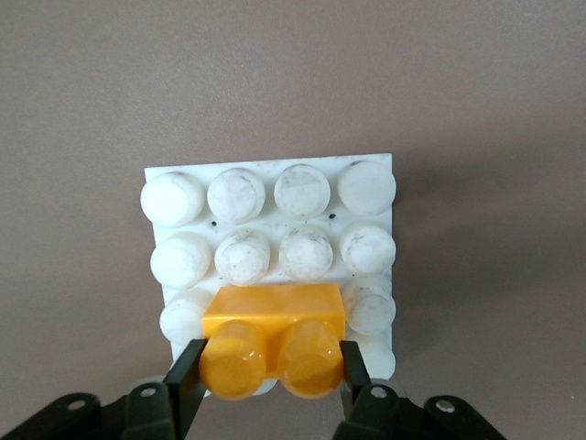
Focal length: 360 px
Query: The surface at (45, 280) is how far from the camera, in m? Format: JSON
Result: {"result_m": 0.199}
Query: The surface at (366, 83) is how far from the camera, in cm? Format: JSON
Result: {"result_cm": 18.0}
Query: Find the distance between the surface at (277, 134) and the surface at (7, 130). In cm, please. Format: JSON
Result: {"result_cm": 13.9}
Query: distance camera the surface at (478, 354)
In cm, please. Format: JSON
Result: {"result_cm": 21.6}
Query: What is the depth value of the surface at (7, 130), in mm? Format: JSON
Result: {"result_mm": 181}
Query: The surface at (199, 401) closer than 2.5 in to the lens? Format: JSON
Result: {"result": false}
